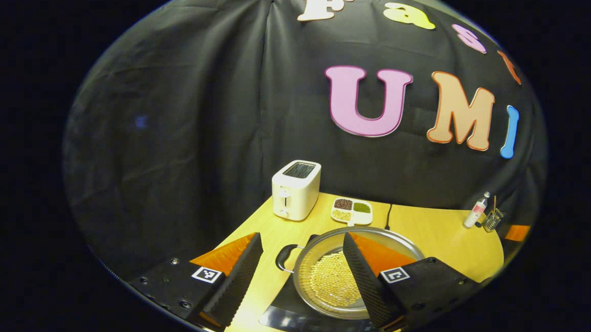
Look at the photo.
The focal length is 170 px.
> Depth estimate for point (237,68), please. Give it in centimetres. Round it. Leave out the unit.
53
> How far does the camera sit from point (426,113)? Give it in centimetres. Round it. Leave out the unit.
41
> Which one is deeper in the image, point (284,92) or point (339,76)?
point (284,92)
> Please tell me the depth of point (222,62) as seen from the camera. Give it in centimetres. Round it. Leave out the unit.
48
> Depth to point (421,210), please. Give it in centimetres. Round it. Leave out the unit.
53
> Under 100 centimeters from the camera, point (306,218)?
yes
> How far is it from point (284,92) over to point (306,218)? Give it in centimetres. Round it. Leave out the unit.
55
